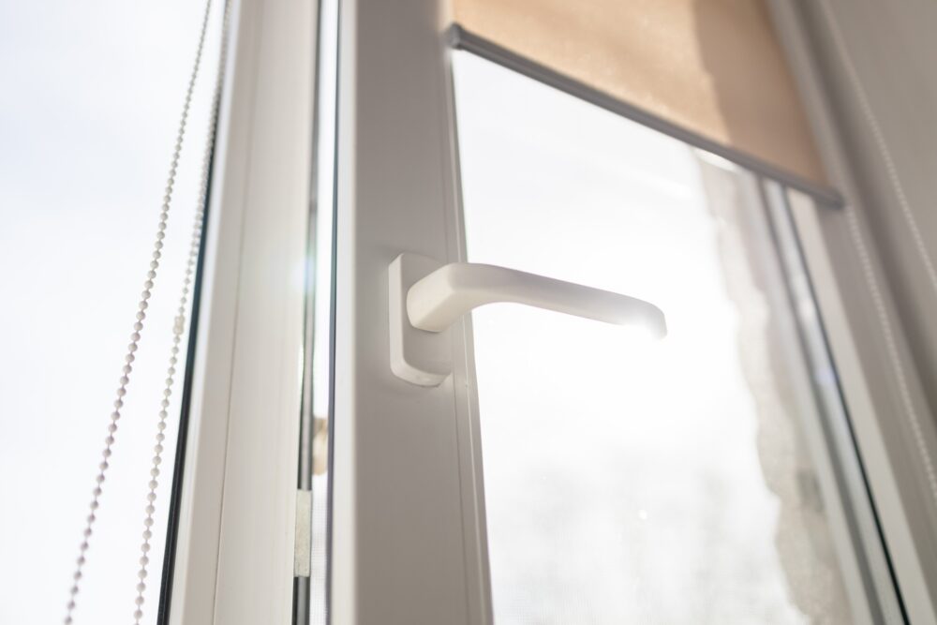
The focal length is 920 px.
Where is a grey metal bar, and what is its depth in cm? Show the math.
Pixel: (632, 113)
Edge pixels: (447, 35), (840, 203)
Apparent size = √((840 - 447)² + (203 - 35)²) = 427 px
Real size ≈ 28.4 cm
Distance from the camera = focal length · real size / apparent size = 920 · 28.4 / 427 = 61.2 cm
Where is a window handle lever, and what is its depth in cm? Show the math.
Pixel: (475, 288)
Edge pixels: (389, 316), (659, 308)
Apparent size = √((659 - 389)² + (316 - 308)²) = 270 px
Real size ≈ 12.8 cm
Distance from the camera = focal length · real size / apparent size = 920 · 12.8 / 270 = 43.6 cm
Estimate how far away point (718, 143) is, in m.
0.669
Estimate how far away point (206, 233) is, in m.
0.473
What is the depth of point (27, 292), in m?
0.419
